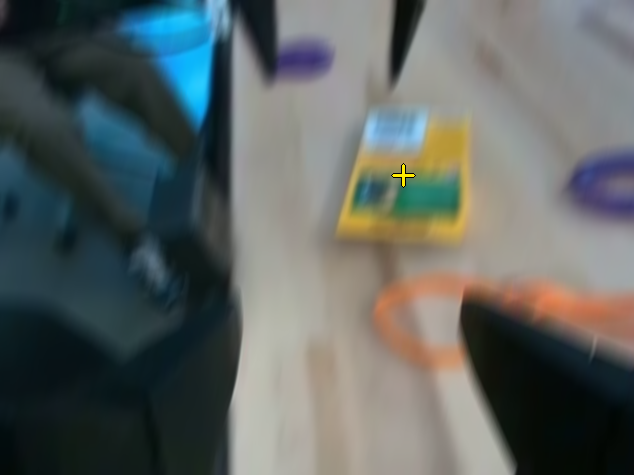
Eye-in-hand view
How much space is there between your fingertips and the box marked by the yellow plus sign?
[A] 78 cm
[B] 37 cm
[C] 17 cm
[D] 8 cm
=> [C] 17 cm
